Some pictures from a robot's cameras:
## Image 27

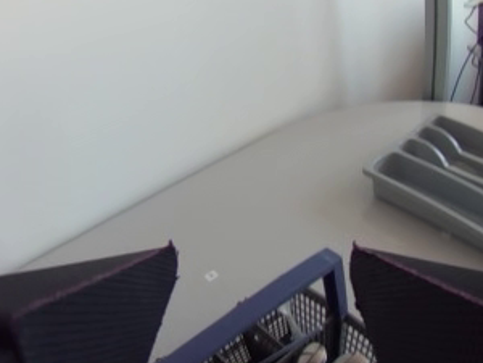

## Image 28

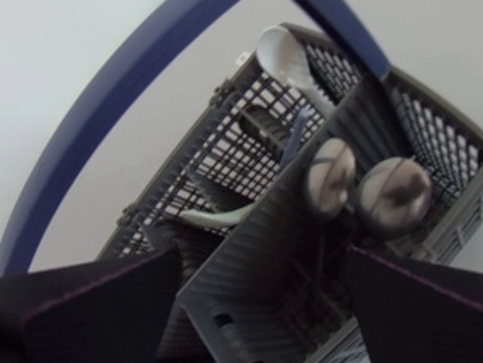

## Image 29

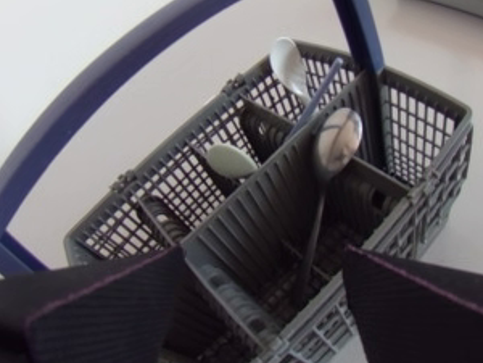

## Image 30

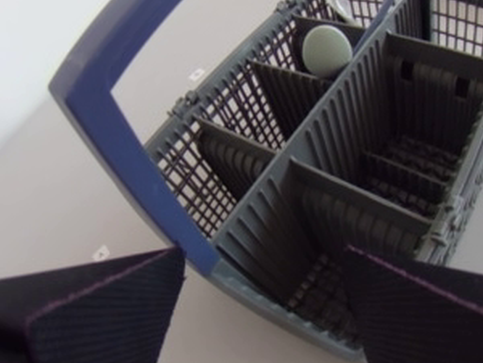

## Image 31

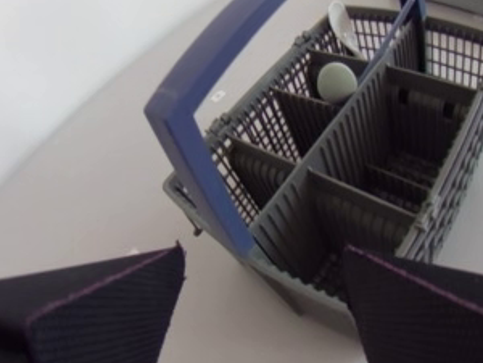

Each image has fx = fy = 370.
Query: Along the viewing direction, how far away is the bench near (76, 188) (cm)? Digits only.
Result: 47.9
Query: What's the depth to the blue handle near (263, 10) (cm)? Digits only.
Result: 12.9
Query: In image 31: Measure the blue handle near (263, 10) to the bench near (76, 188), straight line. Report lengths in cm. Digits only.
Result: 43.1
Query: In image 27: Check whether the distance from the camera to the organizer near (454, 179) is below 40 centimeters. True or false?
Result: false
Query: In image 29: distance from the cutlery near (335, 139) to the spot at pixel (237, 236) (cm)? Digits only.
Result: 7.8
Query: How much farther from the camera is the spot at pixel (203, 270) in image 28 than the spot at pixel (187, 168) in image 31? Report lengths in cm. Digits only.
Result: 4.9
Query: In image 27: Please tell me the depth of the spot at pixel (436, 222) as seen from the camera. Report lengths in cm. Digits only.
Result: 52.2
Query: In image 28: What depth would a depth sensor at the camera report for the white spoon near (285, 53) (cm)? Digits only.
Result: 20.1
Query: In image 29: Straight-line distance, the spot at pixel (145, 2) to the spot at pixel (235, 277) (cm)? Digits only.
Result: 55.7
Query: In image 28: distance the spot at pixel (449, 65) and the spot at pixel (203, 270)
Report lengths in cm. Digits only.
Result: 24.1
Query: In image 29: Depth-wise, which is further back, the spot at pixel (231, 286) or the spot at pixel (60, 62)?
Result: spot at pixel (60, 62)
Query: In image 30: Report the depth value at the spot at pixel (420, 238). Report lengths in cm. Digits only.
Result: 12.6
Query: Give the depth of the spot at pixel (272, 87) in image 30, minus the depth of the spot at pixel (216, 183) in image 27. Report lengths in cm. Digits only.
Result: -53.1
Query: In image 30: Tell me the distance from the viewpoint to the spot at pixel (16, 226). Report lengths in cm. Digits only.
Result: 40.3
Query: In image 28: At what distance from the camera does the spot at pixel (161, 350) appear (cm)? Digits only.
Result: 21.1
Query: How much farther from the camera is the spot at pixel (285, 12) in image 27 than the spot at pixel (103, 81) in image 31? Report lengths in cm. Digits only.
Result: 14.3
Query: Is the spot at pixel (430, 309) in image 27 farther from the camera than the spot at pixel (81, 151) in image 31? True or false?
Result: false
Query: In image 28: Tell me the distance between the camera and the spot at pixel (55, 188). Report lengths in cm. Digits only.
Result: 10.3
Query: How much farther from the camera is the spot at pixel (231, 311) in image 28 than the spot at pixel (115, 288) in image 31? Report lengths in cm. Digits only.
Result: 13.9
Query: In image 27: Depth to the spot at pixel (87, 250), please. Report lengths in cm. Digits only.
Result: 63.3
